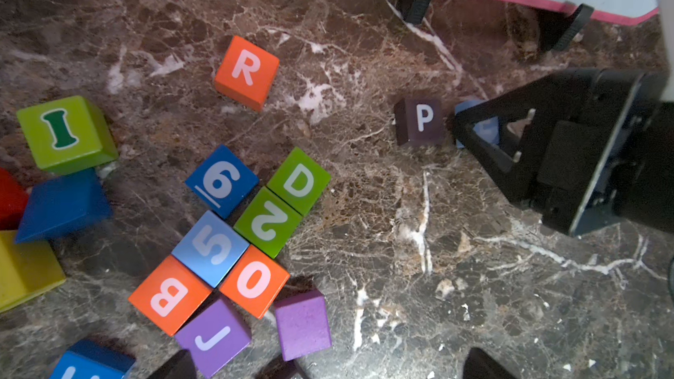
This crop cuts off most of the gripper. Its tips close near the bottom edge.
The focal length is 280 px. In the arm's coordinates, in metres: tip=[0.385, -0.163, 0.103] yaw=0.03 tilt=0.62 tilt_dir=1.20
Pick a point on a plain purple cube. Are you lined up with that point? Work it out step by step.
Plain purple cube: pixel (300, 312)
Where the gripper would land, going straight down: (295, 310)
Gap right in the image ≈ 0.003 m
Gap up in the image ≈ -0.001 m
Image right, in the arm's axes = (cos(yaw), sin(yaw)) = (cos(0.03), sin(0.03)) = (1.000, 0.030)
Image up, in the arm's axes = (-sin(yaw), cos(yaw)) = (-0.030, 1.000)
Move = gap right · image right + gap up · image up = 0.003 · (1.000, 0.030) + (-0.001) · (-0.030, 1.000) = (0.003, -0.001) m
Target = tip + move = (0.385, -0.163) + (0.003, -0.001) = (0.388, -0.164) m
Length of the move = √(0.003² + (-0.001)²) = 0.003 m
Lined up (within 0.02 m)? 0.003 < 0.02, so yes
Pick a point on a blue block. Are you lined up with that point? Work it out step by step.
Blue block: pixel (221, 181)
Where the gripper would land, going straight down: (295, 310)
Gap right in the image ≈ -0.043 m
Gap up in the image ≈ 0.071 m
Image right, in the arm's axes = (cos(yaw), sin(yaw)) = (cos(0.03), sin(0.03)) = (1.000, 0.030)
Image up, in the arm's axes = (-sin(yaw), cos(yaw)) = (-0.030, 1.000)
Move = gap right · image right + gap up · image up = -0.043 · (1.000, 0.030) + 0.071 · (-0.030, 1.000) = (-0.045, 0.070) m
Target = tip + move = (0.385, -0.163) + (-0.045, 0.070) = (0.340, -0.093) m
Length of the move = √((-0.045)² + 0.070²) = 0.083 m
Lined up (within 0.02 m)? 0.083 ≥ 0.02, so no
